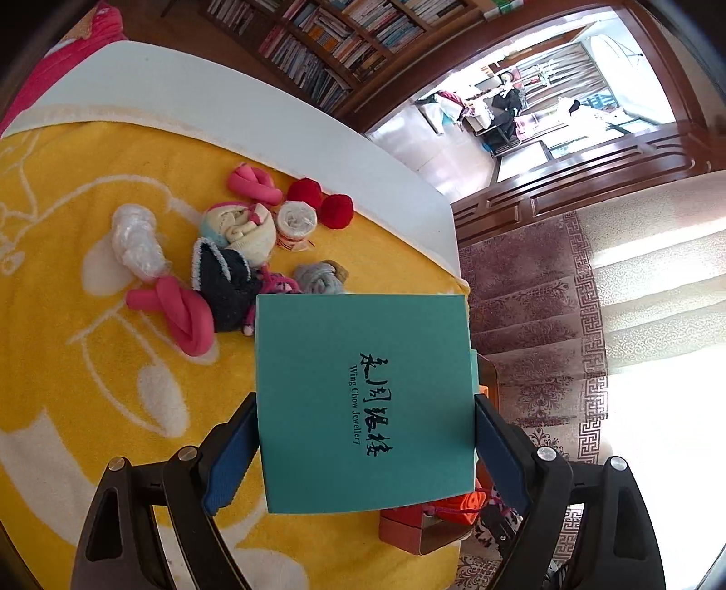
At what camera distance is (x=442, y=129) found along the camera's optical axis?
7.854 ft

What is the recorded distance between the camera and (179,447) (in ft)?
0.53

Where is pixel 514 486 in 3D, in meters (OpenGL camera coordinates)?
(0.044, -0.050, -0.064)

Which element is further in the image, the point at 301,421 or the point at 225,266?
the point at 225,266

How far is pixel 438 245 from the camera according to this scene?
0.47 m

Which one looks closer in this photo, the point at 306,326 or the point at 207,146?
the point at 306,326

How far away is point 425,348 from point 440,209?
487 millimetres

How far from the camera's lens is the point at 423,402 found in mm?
98

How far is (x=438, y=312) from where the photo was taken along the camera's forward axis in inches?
4.17

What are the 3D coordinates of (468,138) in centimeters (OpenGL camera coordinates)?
(137.9, 248.6, -306.7)

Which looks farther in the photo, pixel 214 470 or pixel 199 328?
pixel 199 328

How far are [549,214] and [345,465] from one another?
1.16m

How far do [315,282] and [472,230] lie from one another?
117.1cm

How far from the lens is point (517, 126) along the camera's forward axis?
287.3cm

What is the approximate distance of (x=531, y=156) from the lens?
3.03m

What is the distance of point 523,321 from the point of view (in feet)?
1.86

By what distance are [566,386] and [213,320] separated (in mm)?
551
